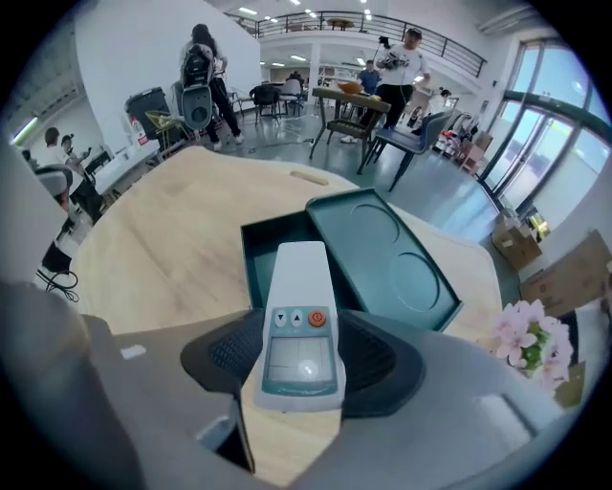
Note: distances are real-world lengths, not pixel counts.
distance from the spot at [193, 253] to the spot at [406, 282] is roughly 35 cm
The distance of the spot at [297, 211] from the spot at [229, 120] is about 197 cm.
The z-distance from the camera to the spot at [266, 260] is 23 cm.
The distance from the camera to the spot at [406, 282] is 16 cm.
